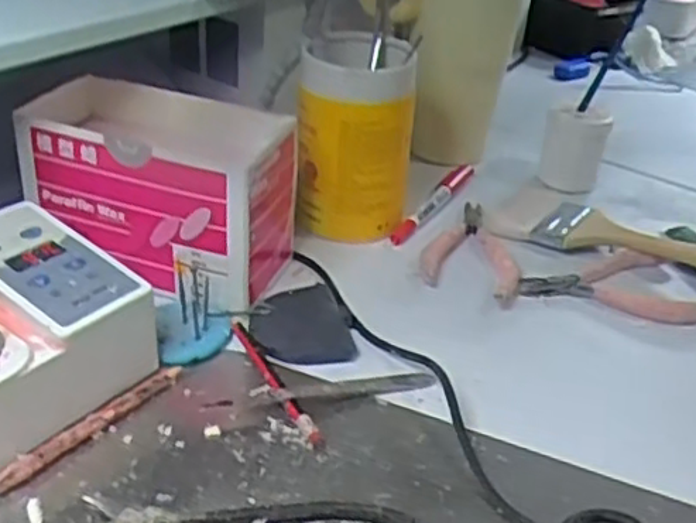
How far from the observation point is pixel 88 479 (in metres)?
0.408

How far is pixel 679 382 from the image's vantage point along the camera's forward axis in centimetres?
54.4

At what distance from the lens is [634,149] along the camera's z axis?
790 mm

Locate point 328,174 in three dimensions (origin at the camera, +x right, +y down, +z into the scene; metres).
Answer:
(-0.014, -0.061, 0.584)

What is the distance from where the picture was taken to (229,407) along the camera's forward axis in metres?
0.448

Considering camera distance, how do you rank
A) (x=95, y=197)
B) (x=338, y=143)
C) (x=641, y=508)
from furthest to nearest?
(x=338, y=143), (x=95, y=197), (x=641, y=508)

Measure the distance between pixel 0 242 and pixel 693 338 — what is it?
42.6cm

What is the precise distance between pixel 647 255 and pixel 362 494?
311 millimetres

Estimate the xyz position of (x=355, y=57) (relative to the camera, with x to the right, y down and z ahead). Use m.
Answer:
(0.005, -0.144, 0.589)

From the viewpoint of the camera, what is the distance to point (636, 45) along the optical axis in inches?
37.83

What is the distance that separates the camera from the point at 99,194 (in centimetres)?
51.2

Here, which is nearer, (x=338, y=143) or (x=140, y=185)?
(x=140, y=185)

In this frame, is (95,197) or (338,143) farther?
(338,143)

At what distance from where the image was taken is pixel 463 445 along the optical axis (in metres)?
0.438

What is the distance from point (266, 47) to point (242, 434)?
0.294 metres

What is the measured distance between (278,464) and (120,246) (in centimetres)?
18.5

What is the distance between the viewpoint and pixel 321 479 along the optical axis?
41.8 cm

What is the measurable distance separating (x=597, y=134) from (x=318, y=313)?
0.991ft

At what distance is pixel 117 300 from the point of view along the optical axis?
1.426 ft

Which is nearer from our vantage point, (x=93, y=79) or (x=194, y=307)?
(x=194, y=307)

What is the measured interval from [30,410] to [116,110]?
23.4 centimetres

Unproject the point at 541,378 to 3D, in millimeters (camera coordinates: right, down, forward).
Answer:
(132, 79, 562)

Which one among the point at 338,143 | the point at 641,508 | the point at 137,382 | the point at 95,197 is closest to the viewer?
the point at 641,508
